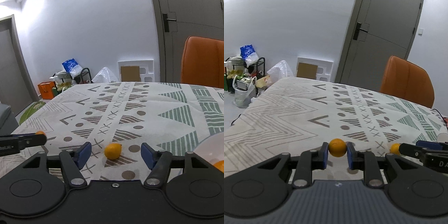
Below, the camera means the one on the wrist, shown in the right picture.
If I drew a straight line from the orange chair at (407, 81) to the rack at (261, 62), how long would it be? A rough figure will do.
About 1664 millimetres.

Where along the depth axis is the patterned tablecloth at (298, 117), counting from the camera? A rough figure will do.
About 255 millimetres.

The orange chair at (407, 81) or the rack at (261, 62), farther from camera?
The rack.

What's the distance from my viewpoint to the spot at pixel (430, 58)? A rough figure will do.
About 1039 millimetres.

